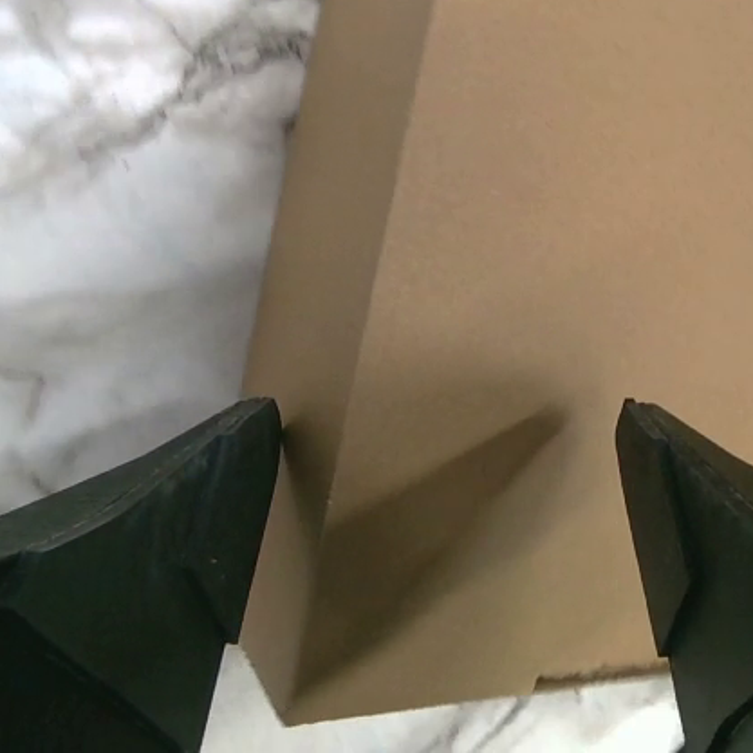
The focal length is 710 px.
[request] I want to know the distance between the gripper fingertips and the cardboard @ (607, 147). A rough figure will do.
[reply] Looks like 7 centimetres.
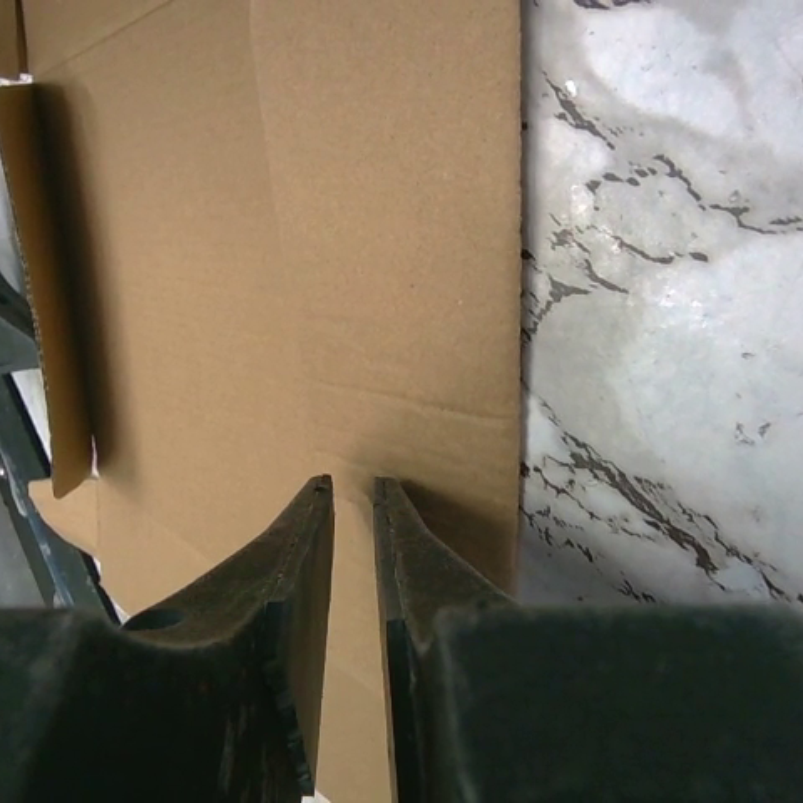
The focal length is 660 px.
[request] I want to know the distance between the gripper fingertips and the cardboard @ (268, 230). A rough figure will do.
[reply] Looks like 7 centimetres.
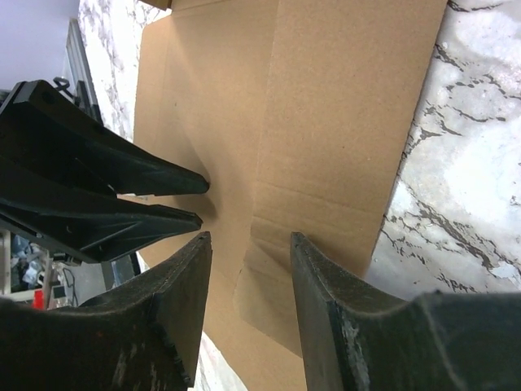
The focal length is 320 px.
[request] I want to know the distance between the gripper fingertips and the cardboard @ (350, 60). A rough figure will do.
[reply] Looks like 9 centimetres.
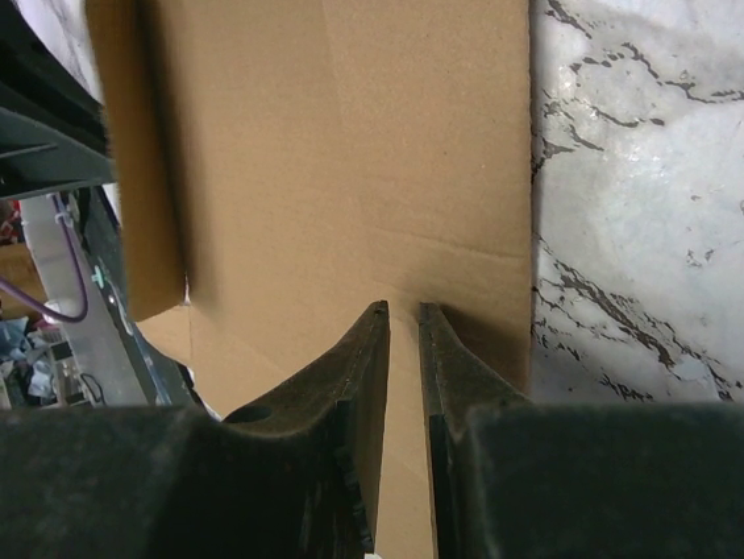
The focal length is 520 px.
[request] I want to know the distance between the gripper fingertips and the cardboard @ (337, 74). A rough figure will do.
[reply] Looks like 8 centimetres.
